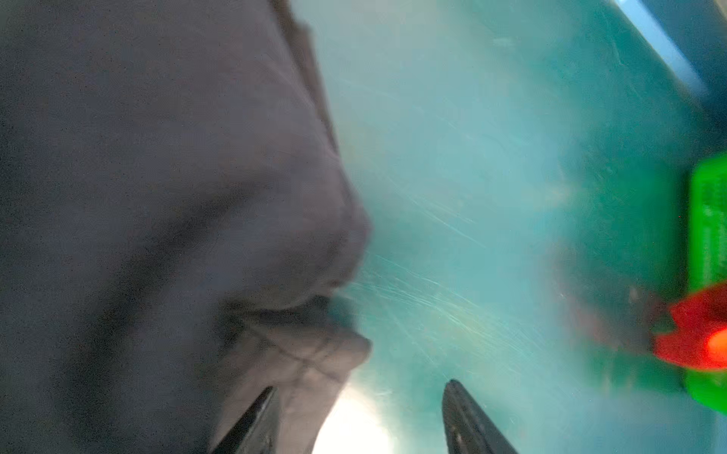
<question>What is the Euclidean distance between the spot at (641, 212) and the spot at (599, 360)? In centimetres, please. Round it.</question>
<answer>roughly 17 centimetres</answer>
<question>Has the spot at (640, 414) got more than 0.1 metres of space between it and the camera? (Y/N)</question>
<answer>Y</answer>
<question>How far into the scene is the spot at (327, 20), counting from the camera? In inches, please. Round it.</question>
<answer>roughly 6 inches</answer>
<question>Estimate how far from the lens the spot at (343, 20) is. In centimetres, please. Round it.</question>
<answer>roughly 15 centimetres</answer>
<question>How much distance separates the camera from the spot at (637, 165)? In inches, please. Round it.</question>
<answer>roughly 12 inches</answer>
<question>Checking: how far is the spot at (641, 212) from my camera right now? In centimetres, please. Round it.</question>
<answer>roughly 30 centimetres</answer>
